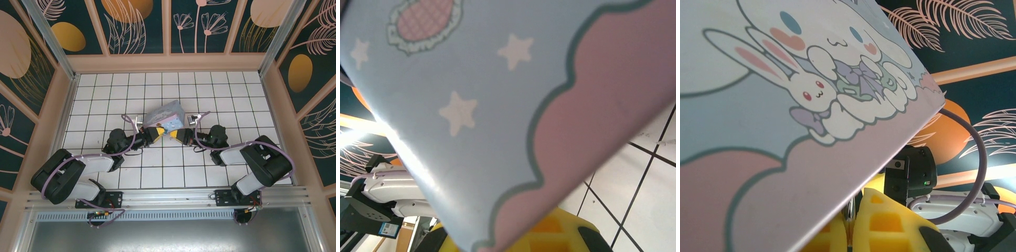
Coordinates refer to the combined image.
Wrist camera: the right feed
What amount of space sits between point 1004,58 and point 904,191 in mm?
707

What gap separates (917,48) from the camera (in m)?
0.69

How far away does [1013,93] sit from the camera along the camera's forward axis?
669 mm

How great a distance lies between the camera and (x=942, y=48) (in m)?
0.68

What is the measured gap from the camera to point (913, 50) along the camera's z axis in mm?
694

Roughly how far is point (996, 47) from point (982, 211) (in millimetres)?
579

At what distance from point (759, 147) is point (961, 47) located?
786 mm

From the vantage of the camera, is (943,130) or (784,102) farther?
(943,130)

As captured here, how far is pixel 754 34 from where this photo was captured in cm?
7.0

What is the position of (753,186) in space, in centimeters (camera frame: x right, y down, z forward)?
(-2.2, 1.4, 4.8)

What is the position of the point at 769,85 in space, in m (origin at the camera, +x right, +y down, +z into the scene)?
(-0.024, -0.013, 0.063)

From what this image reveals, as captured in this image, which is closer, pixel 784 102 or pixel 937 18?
pixel 784 102

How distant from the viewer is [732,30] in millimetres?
65

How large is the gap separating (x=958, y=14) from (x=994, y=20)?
113mm

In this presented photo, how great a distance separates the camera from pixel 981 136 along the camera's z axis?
689 millimetres

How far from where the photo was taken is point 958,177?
710 mm

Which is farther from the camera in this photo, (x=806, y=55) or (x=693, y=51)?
(x=806, y=55)
